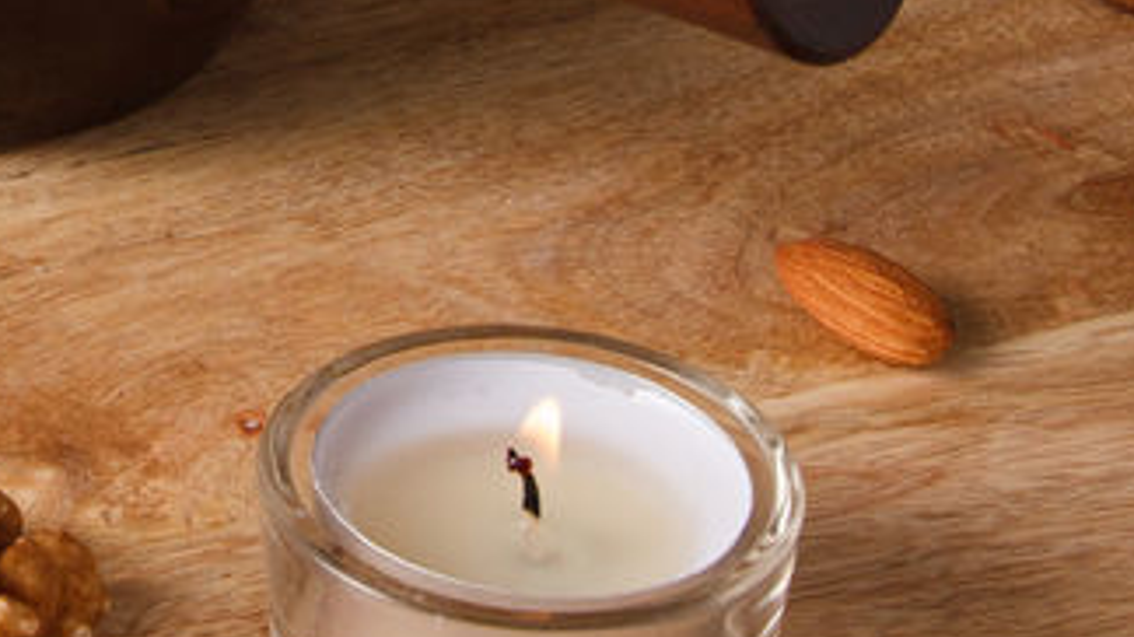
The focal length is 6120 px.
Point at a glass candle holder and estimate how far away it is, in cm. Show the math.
Position in the image: (523, 568)
Opposite edges: (264, 519), (778, 614)
Apparent size = sqrt((778 - 264)^2 + (614 - 519)^2) = 523 px
True size: about 5.0 cm
Depth = focal length * true size / apparent size = 6120 * 5.0 / 523 = 58.5 cm
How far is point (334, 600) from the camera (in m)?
0.577
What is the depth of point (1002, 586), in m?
0.603
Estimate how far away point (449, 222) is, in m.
0.661
